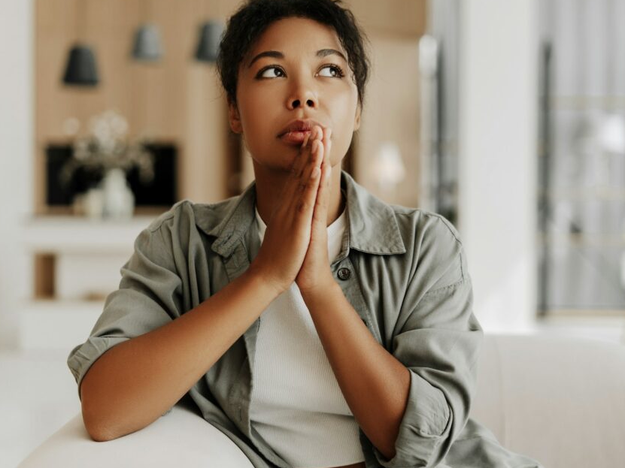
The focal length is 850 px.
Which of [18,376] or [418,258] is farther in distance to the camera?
[18,376]

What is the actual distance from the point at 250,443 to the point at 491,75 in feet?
13.0

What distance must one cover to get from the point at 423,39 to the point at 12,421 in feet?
16.8

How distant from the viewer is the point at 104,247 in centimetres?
523

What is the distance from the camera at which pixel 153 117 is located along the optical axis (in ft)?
24.7

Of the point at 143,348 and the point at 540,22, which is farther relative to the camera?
the point at 540,22

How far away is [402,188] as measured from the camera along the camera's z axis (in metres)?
7.32

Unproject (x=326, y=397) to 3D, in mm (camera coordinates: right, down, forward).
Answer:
(18, 219, 1130)

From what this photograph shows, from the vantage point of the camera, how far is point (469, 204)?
4.81m

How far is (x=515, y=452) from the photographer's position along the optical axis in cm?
136

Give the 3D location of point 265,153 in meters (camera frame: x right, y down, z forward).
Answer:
(-0.06, -0.11, 1.11)

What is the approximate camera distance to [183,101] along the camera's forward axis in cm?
748

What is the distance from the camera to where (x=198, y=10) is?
7.47 metres

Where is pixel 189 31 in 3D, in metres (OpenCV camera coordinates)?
(-1.08, -1.79, 7.49)

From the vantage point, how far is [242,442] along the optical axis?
3.75 ft

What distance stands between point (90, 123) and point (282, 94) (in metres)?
6.72

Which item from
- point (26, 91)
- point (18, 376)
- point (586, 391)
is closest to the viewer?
point (586, 391)

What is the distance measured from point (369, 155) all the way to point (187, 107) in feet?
5.46

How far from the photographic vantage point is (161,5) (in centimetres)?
751

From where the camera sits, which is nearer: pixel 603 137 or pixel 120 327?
pixel 120 327

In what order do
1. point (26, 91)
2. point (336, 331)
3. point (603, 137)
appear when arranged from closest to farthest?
point (336, 331) < point (26, 91) < point (603, 137)

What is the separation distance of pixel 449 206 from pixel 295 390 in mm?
5881

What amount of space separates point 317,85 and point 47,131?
687 centimetres
